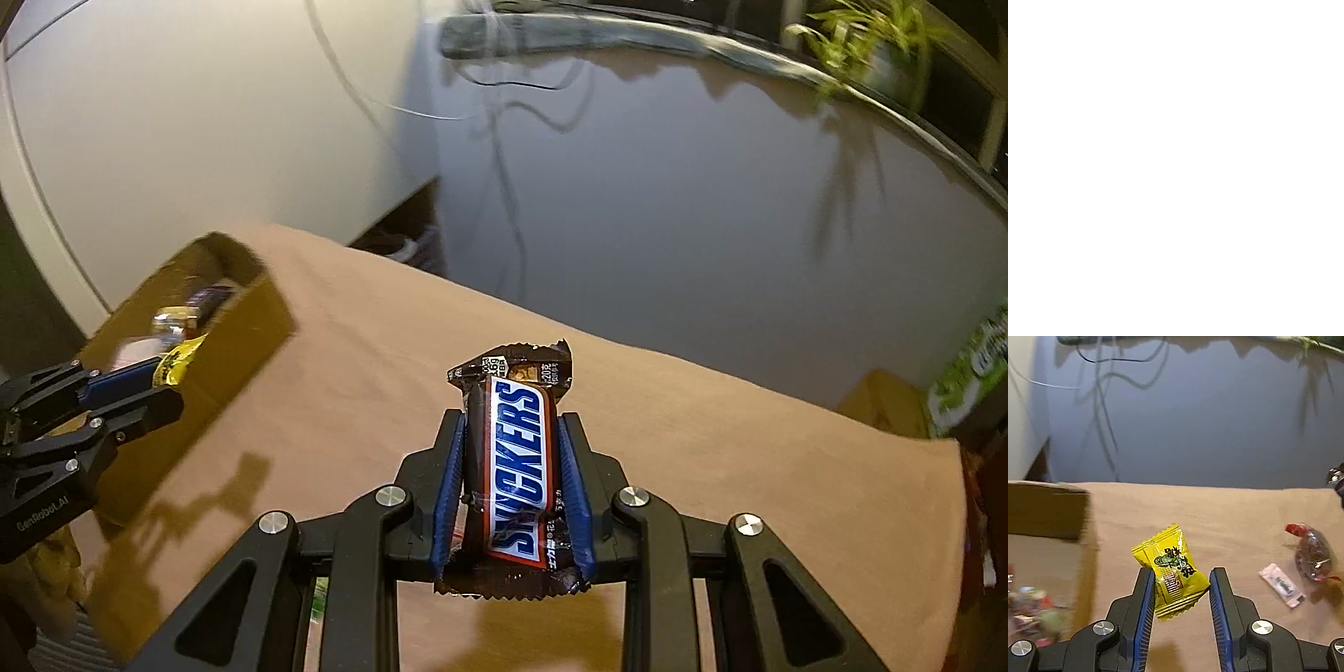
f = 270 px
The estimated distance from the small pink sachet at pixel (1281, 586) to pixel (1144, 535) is 142 millimeters.
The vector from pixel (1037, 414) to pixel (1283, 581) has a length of 613 millimeters.
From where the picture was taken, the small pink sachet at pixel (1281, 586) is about 234 millimeters away.
